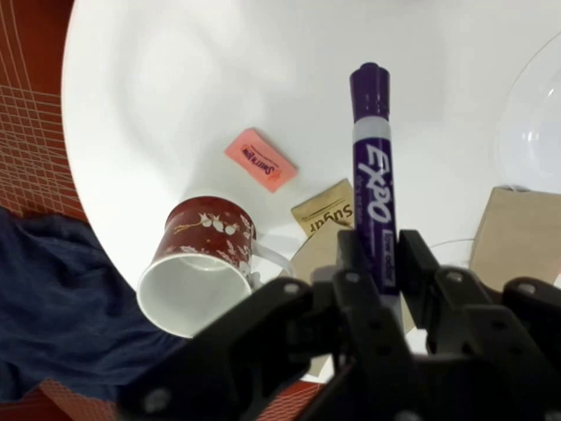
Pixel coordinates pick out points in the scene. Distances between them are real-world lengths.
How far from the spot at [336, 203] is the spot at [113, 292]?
527 mm
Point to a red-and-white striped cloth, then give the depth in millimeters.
I don't see the red-and-white striped cloth anywhere in the frame.
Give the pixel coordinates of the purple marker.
[373, 171]
